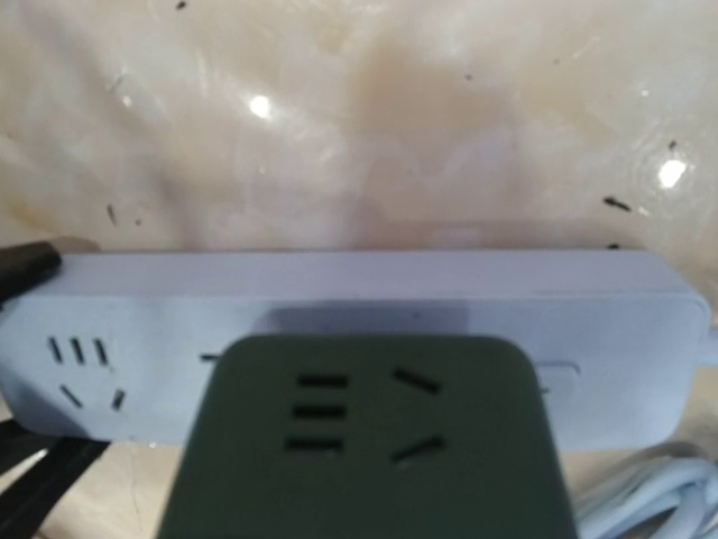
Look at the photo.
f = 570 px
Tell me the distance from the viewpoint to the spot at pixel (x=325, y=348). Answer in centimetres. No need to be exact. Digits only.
10

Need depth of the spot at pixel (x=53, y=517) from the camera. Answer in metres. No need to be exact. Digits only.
0.19

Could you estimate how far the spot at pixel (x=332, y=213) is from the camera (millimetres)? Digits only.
140

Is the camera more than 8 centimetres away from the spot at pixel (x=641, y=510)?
yes

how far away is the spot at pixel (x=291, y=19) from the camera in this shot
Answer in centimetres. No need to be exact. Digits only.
12

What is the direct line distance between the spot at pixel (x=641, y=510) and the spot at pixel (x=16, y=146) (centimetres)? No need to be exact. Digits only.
20

